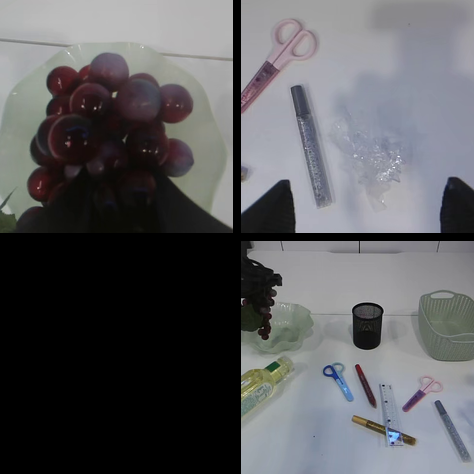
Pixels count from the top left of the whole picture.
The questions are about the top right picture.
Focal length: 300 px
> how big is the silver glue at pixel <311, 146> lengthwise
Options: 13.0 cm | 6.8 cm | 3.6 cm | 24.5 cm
13.0 cm
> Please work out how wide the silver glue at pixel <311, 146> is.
1.7 cm
